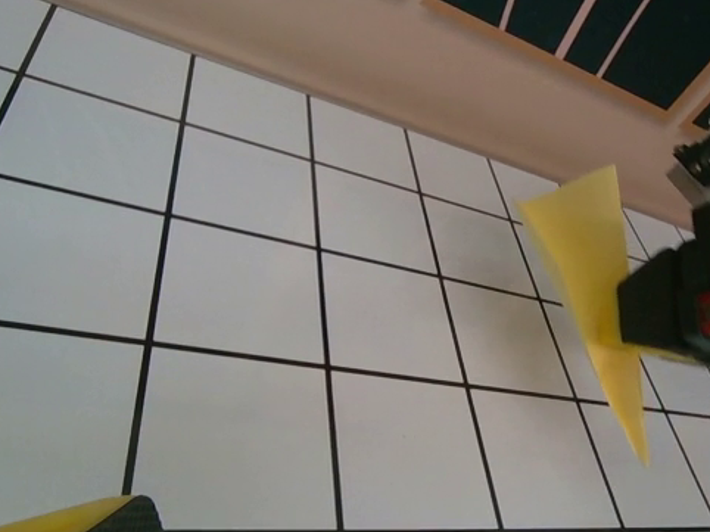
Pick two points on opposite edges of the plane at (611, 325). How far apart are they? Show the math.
True size ≈ 16.1 cm
Endpoints: (565, 185), (644, 423)
Apparent size = sqrt((644 - 565)^2 + (423 - 185)^2) = 251 px
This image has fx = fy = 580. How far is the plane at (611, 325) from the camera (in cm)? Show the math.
Distance = focal length * true size / apparent size = 580 * 16.1 / 251 = 37.2 cm
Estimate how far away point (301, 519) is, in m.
0.286
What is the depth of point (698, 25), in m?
0.592
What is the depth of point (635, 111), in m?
0.660
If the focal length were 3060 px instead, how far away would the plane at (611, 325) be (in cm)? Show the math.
Distance = focal length * true size / apparent size = 3060 * 16.1 / 251 = 196.3 cm
